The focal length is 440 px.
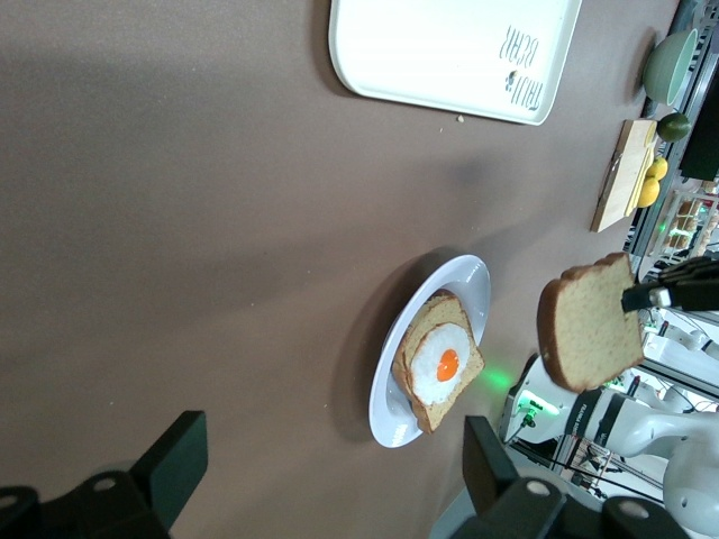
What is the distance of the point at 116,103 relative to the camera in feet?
0.621

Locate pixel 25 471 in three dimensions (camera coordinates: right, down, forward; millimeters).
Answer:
(-166, 97, 213)

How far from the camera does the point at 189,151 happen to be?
0.725 ft

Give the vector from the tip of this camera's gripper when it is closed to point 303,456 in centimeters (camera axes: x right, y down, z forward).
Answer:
(-4.4, 10.4, 23.2)

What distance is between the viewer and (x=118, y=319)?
22.2 cm

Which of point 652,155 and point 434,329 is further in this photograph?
point 652,155

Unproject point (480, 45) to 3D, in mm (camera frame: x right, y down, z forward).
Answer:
(103, -202, 381)

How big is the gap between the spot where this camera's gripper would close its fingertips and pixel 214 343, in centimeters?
14.0

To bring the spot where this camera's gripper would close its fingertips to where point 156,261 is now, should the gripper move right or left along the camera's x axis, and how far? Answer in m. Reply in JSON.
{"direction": "left", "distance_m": 0.098}

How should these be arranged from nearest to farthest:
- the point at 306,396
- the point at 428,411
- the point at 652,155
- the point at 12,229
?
the point at 12,229 → the point at 306,396 → the point at 428,411 → the point at 652,155

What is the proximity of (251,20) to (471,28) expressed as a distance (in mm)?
217

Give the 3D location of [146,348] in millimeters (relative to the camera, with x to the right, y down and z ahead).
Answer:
(-120, 41, 240)

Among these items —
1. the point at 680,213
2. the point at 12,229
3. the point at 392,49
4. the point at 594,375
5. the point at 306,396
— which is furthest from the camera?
the point at 680,213

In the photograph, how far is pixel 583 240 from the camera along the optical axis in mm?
943

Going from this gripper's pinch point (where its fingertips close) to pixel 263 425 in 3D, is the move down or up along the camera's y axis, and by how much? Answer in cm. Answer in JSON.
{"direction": "down", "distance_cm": 5.5}

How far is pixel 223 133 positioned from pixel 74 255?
9.4 cm

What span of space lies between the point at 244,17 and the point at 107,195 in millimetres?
112

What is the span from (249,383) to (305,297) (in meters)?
0.073

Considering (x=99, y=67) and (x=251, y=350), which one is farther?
(x=251, y=350)

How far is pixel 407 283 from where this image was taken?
0.433m

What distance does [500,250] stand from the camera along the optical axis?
0.593 m

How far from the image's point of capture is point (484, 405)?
79.4cm

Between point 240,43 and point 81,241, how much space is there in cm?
12.5

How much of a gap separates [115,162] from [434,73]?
24.9cm

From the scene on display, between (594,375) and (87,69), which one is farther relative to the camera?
(594,375)

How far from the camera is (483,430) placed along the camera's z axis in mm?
137

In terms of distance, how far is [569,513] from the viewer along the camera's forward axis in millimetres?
100
